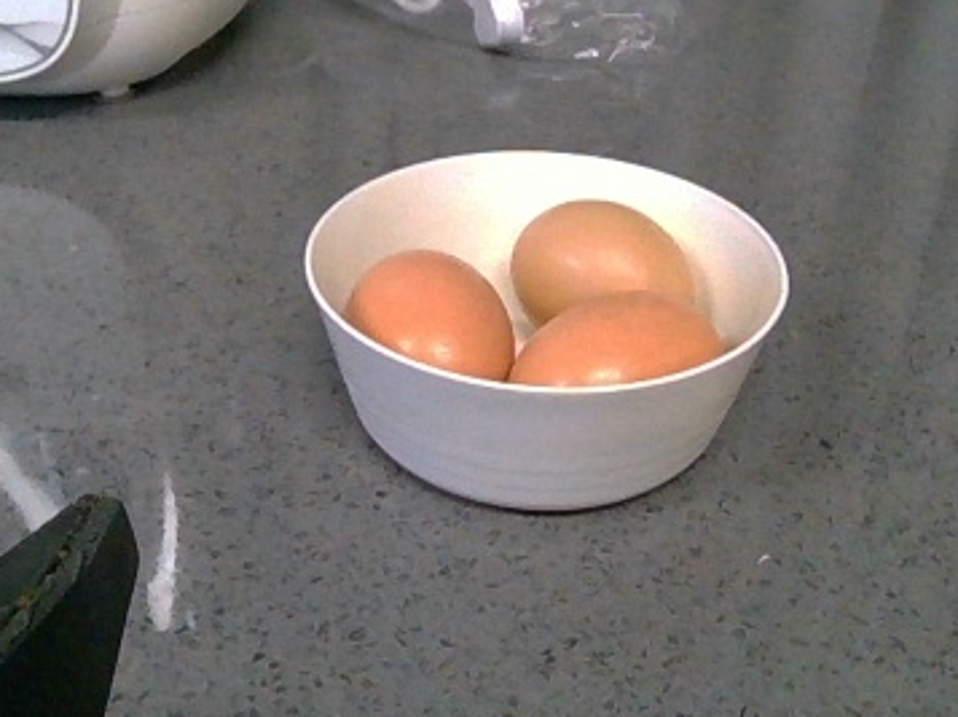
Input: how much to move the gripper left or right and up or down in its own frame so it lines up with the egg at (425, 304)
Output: left by 1.7 cm, down by 6.1 cm
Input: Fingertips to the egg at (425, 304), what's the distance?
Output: 15.7 cm
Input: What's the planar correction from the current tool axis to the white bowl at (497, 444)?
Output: left by 0.1 cm, down by 7.4 cm
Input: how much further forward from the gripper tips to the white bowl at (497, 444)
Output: 10.7 cm
